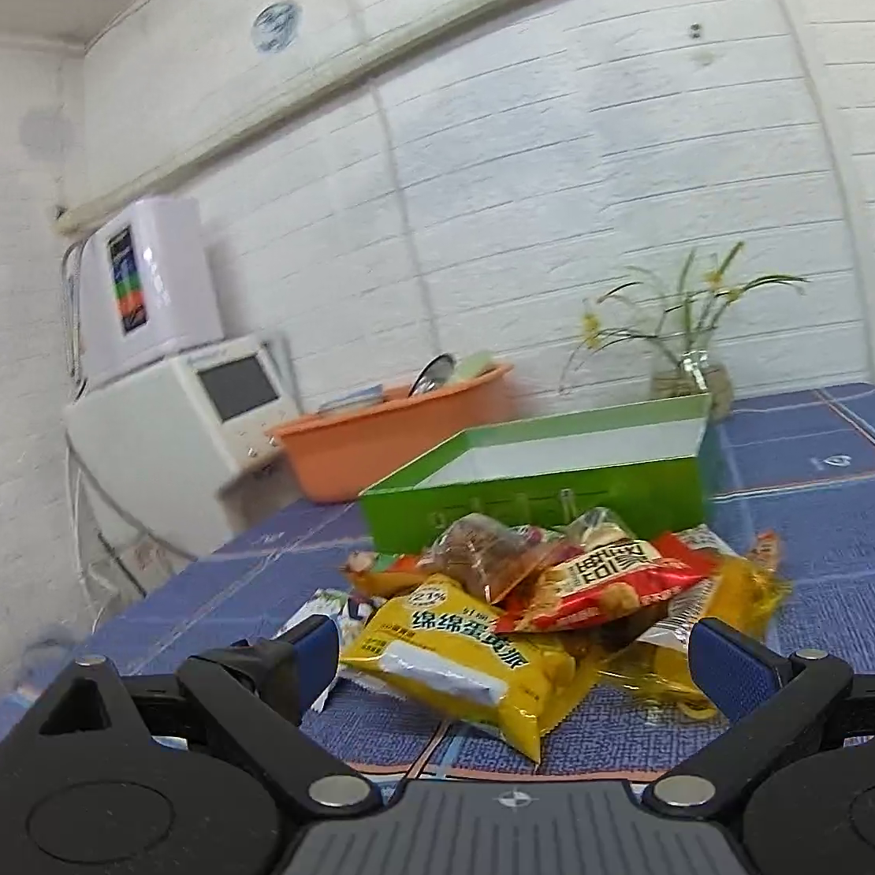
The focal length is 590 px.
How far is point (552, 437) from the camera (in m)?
0.621
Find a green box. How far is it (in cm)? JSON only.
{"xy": [652, 471], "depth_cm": 38.7}
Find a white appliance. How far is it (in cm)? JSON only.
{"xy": [179, 452], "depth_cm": 83.5}
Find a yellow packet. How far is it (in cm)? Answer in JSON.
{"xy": [433, 645], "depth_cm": 26.1}
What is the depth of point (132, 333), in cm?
82.0
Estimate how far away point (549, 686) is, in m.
0.258
